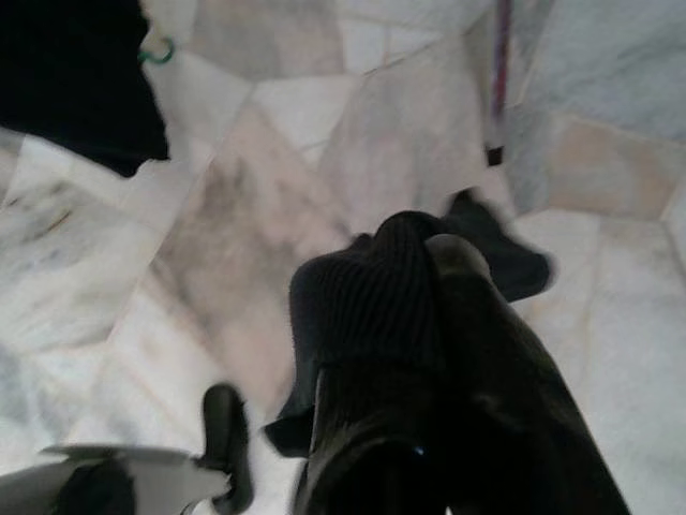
what depth is the point at (218, 265) at
Use inches.

Somewhere near 27.4 in.

How far away does the point at (375, 132) sit from the point where this was shot in inches?

That's 26.8 in.

Could you estimate how far the point at (128, 425) is from the camera in inches?

It's about 27.2 in away.

What depth would a depth sensor at the camera report for the point at (20, 208) in inches?

Estimated at 30.6 in.

Estimate how far from the lens the point at (145, 164) is. Use inches.

About 29.1 in.

depth from camera for the point at (92, 406)
Use inches.

That's 27.7 in.

Guess how far the point at (71, 437) is from the lens. Use inches.

I'd estimate 27.8 in.

